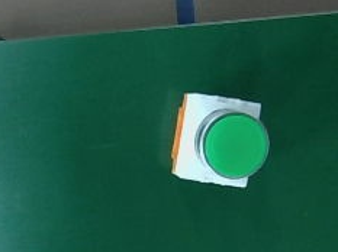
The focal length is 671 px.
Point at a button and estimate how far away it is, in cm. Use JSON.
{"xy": [219, 142], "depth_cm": 27.8}
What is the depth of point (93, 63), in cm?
31.2
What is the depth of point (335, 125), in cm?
32.7
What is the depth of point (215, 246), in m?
0.331
